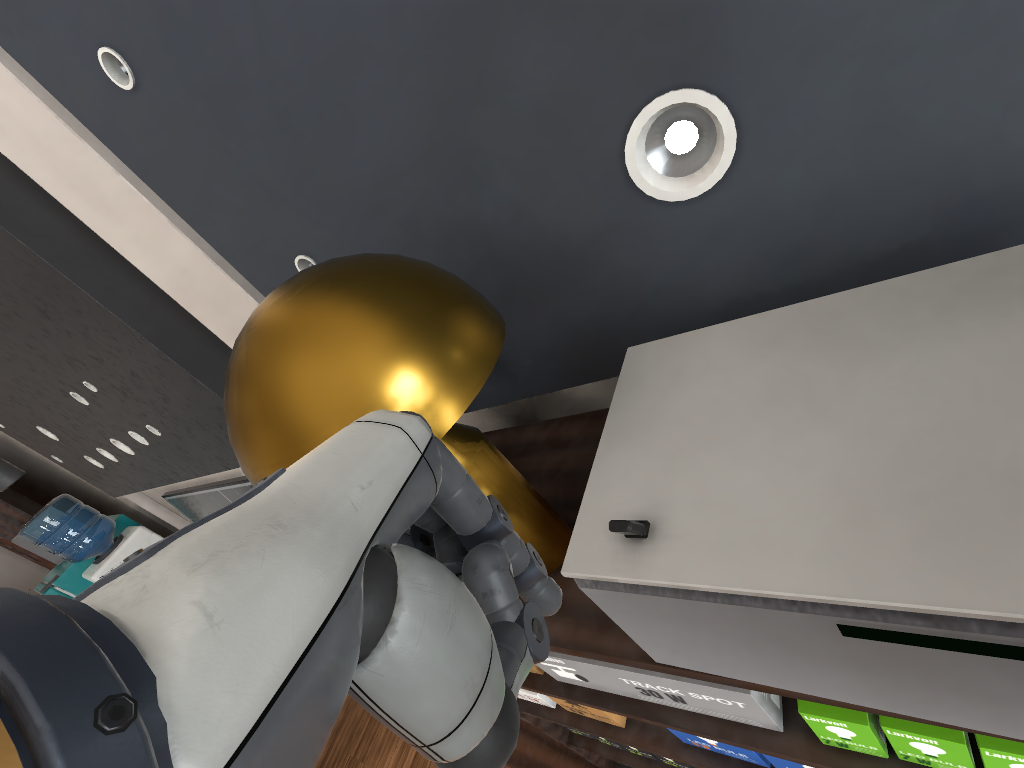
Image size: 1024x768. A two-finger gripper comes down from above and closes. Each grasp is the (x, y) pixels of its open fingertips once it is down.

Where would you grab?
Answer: [[606, 523], [667, 549]]

